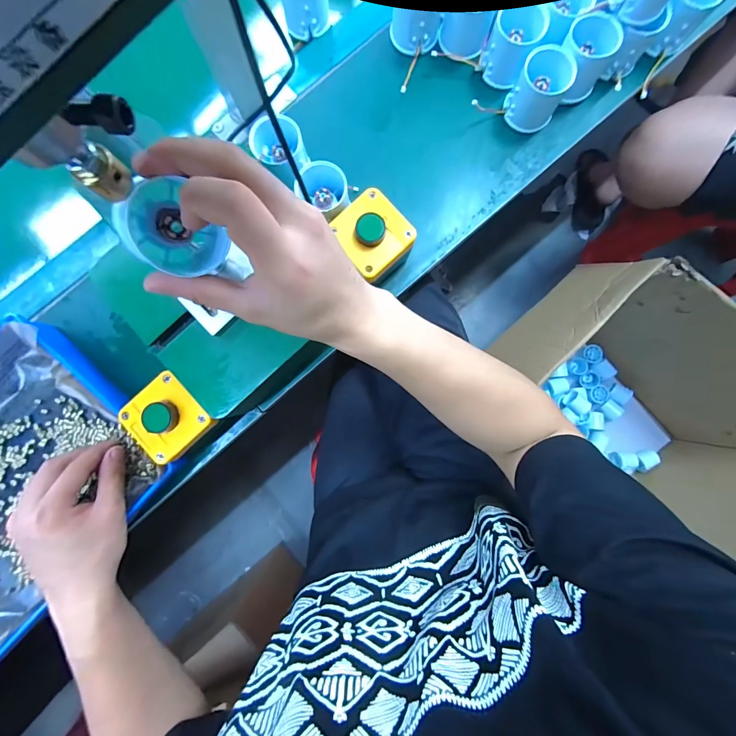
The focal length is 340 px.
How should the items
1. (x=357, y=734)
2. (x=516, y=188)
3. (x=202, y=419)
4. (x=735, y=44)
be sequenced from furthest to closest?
(x=735, y=44), (x=516, y=188), (x=202, y=419), (x=357, y=734)

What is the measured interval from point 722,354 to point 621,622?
955 millimetres

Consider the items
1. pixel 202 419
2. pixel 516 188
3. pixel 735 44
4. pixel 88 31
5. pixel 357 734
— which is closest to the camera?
pixel 88 31

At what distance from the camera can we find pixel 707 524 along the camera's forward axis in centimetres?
89.8

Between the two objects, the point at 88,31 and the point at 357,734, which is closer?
the point at 88,31

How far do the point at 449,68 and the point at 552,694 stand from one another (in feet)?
1.857

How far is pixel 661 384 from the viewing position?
1.006 metres

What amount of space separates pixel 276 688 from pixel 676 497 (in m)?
1.184

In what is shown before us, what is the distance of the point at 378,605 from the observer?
341 millimetres

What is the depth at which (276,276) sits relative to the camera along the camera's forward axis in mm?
184

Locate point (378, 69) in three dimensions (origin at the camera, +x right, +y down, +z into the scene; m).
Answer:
(0.012, -0.348, 0.396)

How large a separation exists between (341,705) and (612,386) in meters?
1.066

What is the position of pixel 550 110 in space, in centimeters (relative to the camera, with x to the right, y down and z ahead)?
(20.0, -28.1, 37.1)

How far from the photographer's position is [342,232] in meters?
0.329

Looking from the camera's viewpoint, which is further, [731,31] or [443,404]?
[731,31]

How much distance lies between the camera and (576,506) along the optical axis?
25.3cm

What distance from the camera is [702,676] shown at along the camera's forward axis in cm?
15.6

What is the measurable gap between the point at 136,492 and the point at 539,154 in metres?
0.567

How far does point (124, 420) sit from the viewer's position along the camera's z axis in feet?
1.052

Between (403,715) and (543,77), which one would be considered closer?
(403,715)

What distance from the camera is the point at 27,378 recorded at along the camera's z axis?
368 millimetres

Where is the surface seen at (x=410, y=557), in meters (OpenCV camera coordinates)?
(0.047, 0.213, 0.382)

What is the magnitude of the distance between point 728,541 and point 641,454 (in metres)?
0.253
